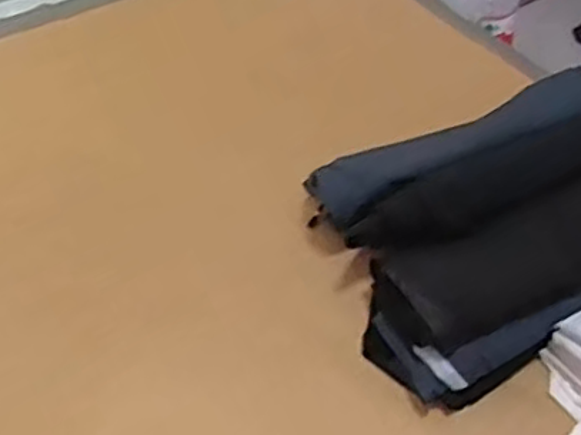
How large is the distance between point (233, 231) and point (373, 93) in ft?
0.85

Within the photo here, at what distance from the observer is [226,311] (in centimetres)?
82.0

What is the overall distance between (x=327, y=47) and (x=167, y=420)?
591 millimetres

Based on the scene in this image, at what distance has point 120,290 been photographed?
841 mm

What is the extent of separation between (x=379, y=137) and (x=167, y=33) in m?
0.40

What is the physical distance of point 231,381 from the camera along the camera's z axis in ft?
2.54

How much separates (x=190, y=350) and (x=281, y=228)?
159mm

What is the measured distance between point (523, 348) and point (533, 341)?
0.46 inches

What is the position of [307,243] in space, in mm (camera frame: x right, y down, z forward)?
(21, 26, 870)

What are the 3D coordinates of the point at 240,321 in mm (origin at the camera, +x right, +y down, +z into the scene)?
(-45, 99, 812)

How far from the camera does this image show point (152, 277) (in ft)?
2.78

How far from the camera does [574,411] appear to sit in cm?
72.1

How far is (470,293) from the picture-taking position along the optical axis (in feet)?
2.38

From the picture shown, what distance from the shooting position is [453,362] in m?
0.73

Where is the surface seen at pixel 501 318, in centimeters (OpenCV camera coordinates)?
(19.2, 9.2, 73.2)

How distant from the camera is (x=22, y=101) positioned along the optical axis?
3.392 feet

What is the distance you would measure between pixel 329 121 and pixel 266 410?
35.6cm

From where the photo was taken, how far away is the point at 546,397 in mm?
740
